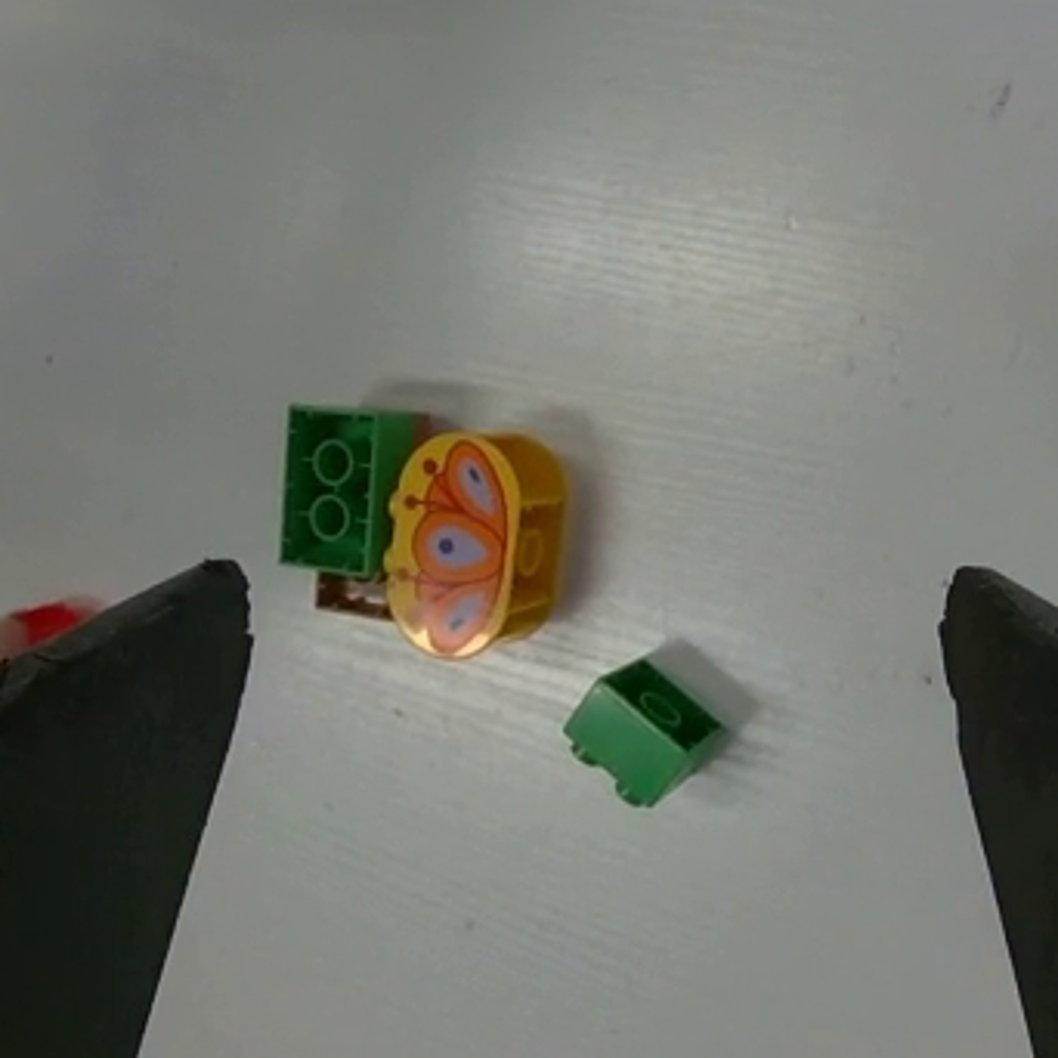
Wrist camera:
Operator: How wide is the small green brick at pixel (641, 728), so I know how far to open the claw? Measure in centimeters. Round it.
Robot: 3 centimeters
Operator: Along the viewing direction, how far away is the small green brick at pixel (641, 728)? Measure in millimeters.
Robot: 318 millimeters
